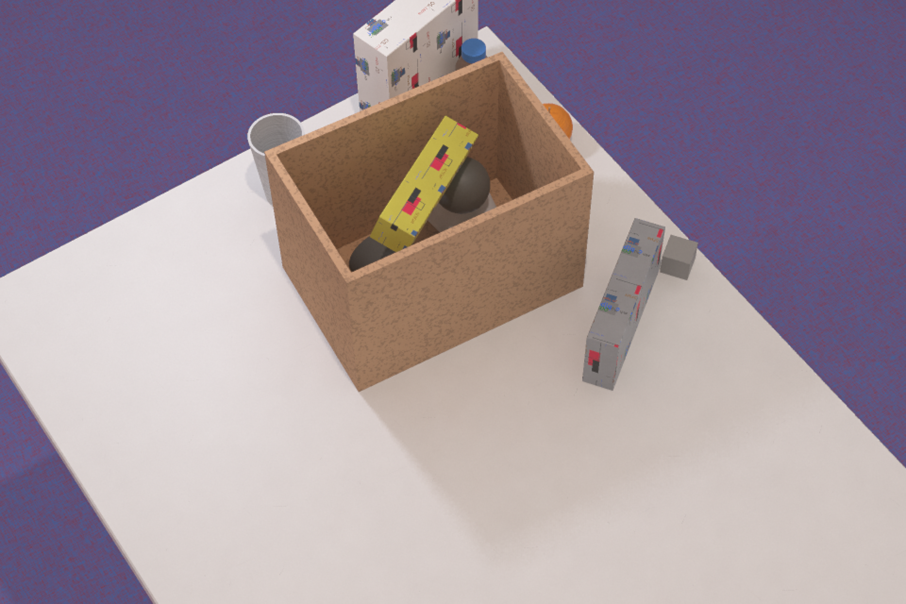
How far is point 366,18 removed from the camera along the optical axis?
134.74 inches

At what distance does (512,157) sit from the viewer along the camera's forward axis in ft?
6.705

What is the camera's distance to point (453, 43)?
6.926 feet

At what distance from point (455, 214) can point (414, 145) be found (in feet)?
0.307

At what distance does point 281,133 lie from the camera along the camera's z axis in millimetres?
2069

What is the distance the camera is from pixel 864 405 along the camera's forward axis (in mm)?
2915

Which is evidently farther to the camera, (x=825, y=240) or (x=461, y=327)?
(x=825, y=240)

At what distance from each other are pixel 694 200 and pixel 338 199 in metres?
1.302

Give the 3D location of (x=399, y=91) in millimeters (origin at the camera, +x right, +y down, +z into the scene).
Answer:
(-64, -255, 2075)

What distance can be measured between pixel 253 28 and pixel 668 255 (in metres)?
1.607

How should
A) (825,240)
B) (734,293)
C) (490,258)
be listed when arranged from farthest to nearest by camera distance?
(825,240)
(734,293)
(490,258)

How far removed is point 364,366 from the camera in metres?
1.925

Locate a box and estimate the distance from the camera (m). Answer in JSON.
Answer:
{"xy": [623, 304], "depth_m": 1.914}

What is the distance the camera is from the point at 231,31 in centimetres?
340.6

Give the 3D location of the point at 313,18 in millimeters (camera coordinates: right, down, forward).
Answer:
(-278, -566, 3424)

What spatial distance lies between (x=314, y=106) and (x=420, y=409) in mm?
1454

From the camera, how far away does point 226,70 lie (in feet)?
10.988

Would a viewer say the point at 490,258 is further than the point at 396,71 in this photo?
No
